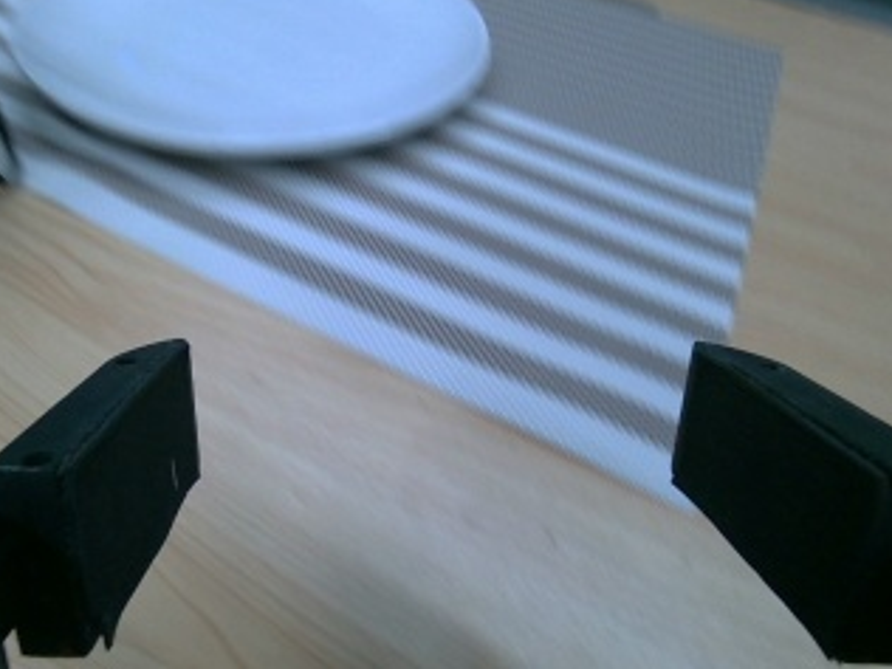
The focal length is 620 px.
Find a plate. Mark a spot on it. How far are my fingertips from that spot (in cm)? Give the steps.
Where the fingertips would meet: at (431, 365), depth ≈ 11.2 cm
Plate: at (252, 46), depth ≈ 28.9 cm
Forward = object depth - fingertip depth = 28.9 - 11.2 = 17.7 cm
Right of the fingertips ≈ -7.0 cm
Down from the fingertips ≈ -14.1 cm
Straight-line distance = sqrt(forward^2 + right^2 + down^2) = sqrt(17.7^2 + (-7.0)^2 + (-14.1)^2) = 23.7 cm
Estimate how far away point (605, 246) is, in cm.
23.0
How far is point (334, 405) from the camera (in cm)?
18.1
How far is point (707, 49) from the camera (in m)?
0.33
